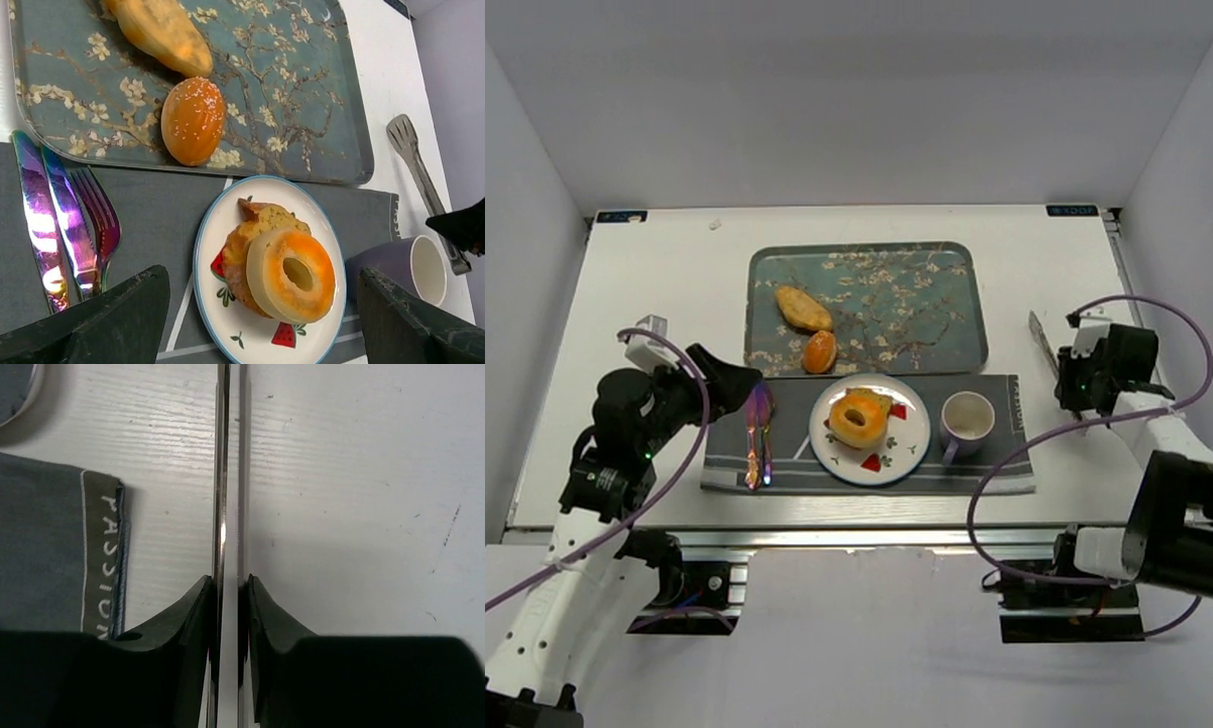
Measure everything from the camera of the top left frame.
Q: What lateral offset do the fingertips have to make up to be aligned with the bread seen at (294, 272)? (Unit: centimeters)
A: 2.1 centimeters to the right
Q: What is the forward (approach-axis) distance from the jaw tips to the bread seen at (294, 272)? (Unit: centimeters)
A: 11.9 centimeters
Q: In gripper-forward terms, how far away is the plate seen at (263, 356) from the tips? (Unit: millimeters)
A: 65 millimeters
